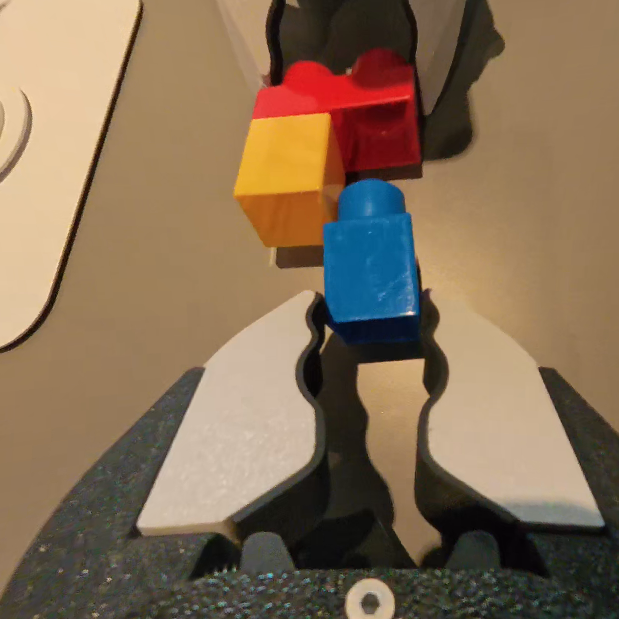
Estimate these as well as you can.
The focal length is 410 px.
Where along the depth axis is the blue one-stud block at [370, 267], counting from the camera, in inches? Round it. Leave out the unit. 5
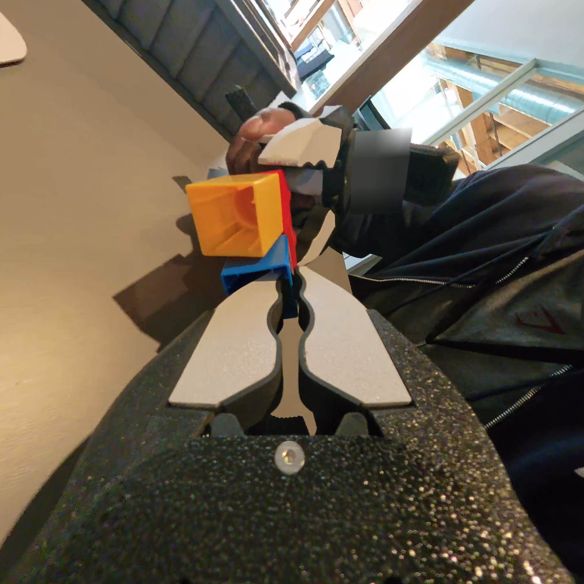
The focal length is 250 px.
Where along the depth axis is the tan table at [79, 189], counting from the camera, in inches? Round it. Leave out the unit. 6
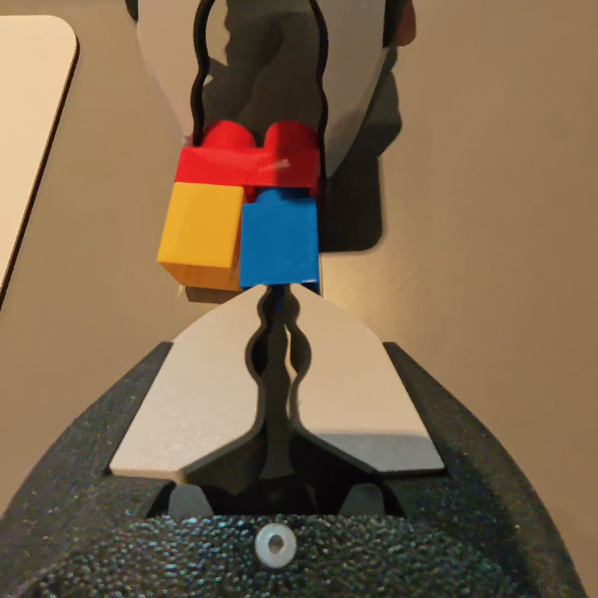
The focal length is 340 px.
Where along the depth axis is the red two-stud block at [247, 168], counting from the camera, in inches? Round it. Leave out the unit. 6
